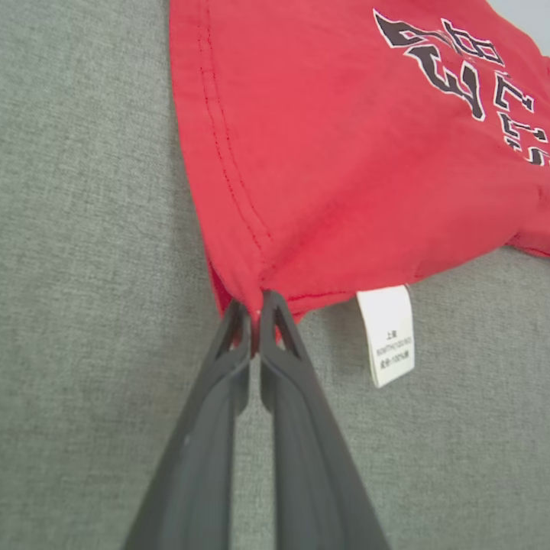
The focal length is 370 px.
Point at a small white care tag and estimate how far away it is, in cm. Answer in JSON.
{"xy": [385, 302], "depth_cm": 12.8}
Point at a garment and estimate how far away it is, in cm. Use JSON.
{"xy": [389, 157], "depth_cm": 16.3}
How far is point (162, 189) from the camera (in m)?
0.13
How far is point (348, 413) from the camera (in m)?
0.13
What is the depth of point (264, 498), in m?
0.11
